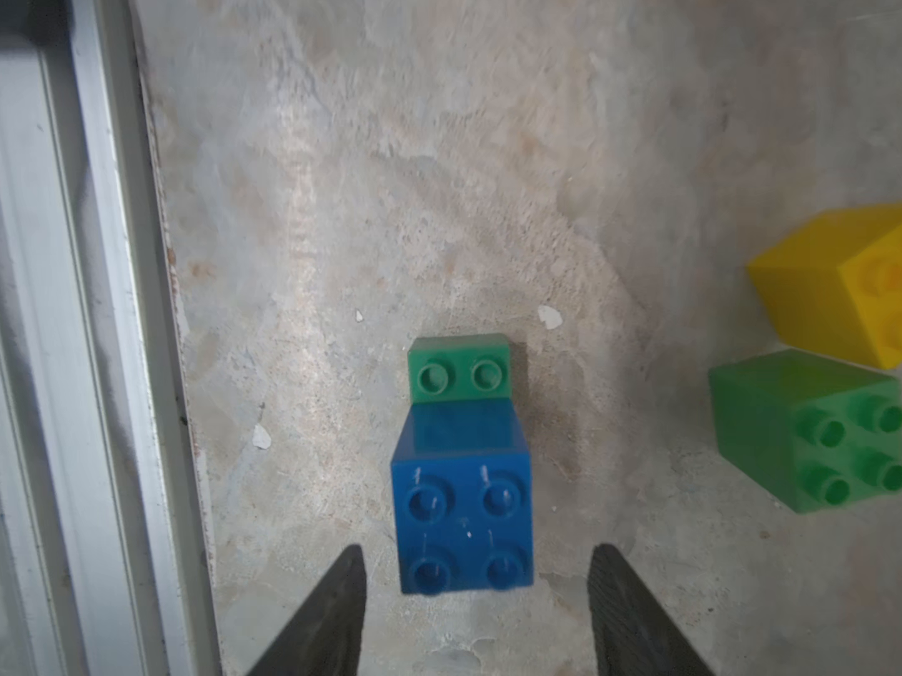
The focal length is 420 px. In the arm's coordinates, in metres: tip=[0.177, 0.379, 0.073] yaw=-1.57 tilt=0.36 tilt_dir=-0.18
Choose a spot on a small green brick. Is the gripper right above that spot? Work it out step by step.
Small green brick: at (807, 427)
Going straight down, the gripper lands at: (483, 557)
Error right in the picture ≈ 0.090 m
Error up in the picture ≈ 0.020 m
Picture right, in the arm's axes = (cos(yaw), sin(yaw)) = (cos(-1.57), sin(-1.57)) = (0.001, -1.000)
Picture up, in the arm's axes = (-sin(yaw), cos(yaw)) = (1.000, 0.001)
Move = error right × picture right + error up × picture up = 0.090 × (0.001, -1.000) + 0.020 × (1.000, 0.001) = (0.020, -0.090) m
Target = tip + move = (0.177, 0.379) + (0.020, -0.090) = (0.197, 0.289) m
Length of the move = √(0.020² + (-0.090)²) = 0.092 m
Lined up (within 0.02 m)? 0.092 ≥ 0.02, so no
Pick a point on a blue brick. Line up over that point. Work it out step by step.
Blue brick: at (463, 512)
Going straight down, the gripper lands at: (483, 557)
Error right in the picture ≈ -0.005 m
Error up in the picture ≈ 0.009 m
Picture right, in the arm's axes = (cos(yaw), sin(yaw)) = (cos(-1.57), sin(-1.57)) = (0.001, -1.000)
Picture up, in the arm's axes = (-sin(yaw), cos(yaw)) = (1.000, 0.001)
Move = error right × picture right + error up × picture up = -0.005 × (0.001, -1.000) + 0.009 × (1.000, 0.001) = (0.009, 0.005) m
Target = tip + move = (0.177, 0.379) + (0.009, 0.005) = (0.186, 0.384) m
Length of the move = √(0.009² + 0.005²) = 0.010 m
Lined up before moving (within 0.02 m)? 0.010 < 0.02, so yes
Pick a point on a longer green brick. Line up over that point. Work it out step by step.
Longer green brick: at (460, 368)
Going straight down, the gripper lands at: (483, 557)
Error right in the picture ≈ -0.005 m
Error up in the picture ≈ 0.032 m
Picture right, in the arm's axes = (cos(yaw), sin(yaw)) = (cos(-1.57), sin(-1.57)) = (0.001, -1.000)
Picture up, in the arm's axes = (-sin(yaw), cos(yaw)) = (1.000, 0.001)
Move = error right × picture right + error up × picture up = -0.005 × (0.001, -1.000) + 0.032 × (1.000, 0.001) = (0.032, 0.005) m
Target = tip + move = (0.177, 0.379) + (0.032, 0.005) = (0.209, 0.384) m
Length of the move = √(0.032² + 0.005²) = 0.032 m
Lined up before moving (within 0.02 m)? 0.032 ≥ 0.02, so no
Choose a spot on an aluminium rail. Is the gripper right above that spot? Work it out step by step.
Aluminium rail: at (92, 315)
Going straight down, the gripper lands at: (483, 557)
Error right in the picture ≈ -0.129 m
Error up in the picture ≈ 0.045 m
Picture right, in the arm's axes = (cos(yaw), sin(yaw)) = (cos(-1.57), sin(-1.57)) = (0.001, -1.000)
Picture up, in the arm's axes = (-sin(yaw), cos(yaw)) = (1.000, 0.001)
Move = error right × picture right + error up × picture up = -0.129 × (0.001, -1.000) + 0.045 × (1.000, 0.001) = (0.045, 0.129) m
Target = tip + move = (0.177, 0.379) + (0.045, 0.129) = (0.222, 0.508) m
Length of the move = √(0.045² + 0.129²) = 0.137 m
Lined up (within 0.02 m)? 0.137 ≥ 0.02, so no
